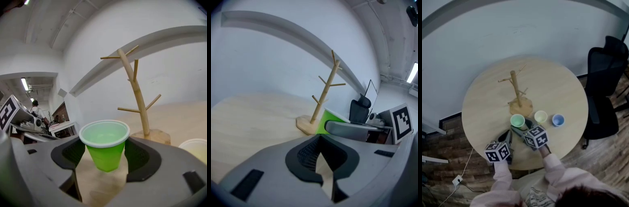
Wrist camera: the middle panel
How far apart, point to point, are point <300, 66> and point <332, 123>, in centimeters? My estimate is 79.3 cm.
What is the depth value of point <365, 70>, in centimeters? Roughly 112.6 cm.
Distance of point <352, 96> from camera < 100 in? yes
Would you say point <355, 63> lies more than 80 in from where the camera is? no
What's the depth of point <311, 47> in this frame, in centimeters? About 63.4 cm from the camera.
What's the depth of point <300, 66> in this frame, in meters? It's 0.693 m away.
